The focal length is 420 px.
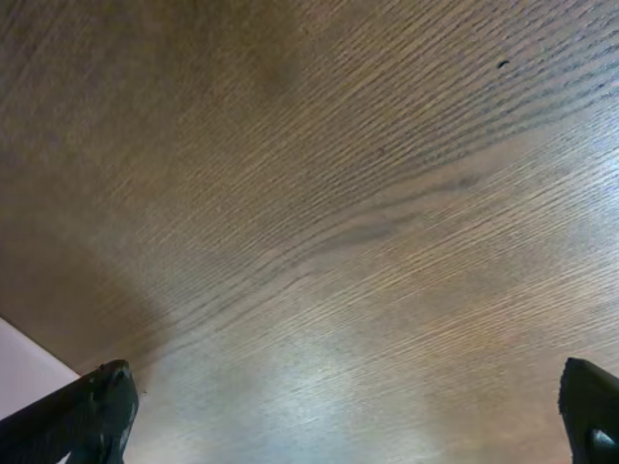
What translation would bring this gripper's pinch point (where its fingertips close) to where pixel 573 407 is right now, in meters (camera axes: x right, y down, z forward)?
(0.050, 0.003, -0.009)

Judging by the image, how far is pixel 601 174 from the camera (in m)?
0.17

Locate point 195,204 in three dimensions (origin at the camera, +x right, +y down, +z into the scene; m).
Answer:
(-0.060, -0.015, 0.229)

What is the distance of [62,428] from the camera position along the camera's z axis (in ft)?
0.24

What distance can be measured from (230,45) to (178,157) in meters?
0.06

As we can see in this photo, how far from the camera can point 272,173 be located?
208mm

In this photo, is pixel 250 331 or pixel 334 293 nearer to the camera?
pixel 334 293

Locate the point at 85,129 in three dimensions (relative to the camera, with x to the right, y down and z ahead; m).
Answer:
(-0.112, -0.052, 0.218)

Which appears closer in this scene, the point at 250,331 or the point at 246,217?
the point at 246,217

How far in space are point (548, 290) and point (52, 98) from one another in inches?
10.58

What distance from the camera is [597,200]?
0.18 metres

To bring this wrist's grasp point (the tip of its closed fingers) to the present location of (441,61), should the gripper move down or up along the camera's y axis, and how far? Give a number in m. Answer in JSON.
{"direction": "up", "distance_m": 0.103}

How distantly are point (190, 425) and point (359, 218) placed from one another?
25.4 centimetres

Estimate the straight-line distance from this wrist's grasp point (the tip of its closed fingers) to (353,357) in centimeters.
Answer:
18.0

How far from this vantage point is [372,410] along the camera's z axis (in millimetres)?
294

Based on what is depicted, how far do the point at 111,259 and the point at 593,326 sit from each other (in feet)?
0.93

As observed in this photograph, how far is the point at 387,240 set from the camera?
0.704 ft

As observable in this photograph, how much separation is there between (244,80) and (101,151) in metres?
0.09

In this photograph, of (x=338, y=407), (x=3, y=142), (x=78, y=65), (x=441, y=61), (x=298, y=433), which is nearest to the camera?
(x=441, y=61)

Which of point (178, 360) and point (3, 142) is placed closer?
point (3, 142)

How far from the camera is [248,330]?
0.27 metres

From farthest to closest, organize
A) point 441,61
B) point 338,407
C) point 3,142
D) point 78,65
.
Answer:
point 338,407 > point 3,142 > point 78,65 > point 441,61

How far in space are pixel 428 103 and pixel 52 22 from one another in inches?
6.68

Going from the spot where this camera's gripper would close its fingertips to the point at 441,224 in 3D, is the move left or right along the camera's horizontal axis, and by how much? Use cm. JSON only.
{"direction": "right", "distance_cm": 5.9}

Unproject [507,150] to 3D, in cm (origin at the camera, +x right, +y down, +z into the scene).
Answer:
(8.6, -3.6, 17.6)

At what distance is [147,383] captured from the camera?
0.33m

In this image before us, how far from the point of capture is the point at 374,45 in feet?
0.55
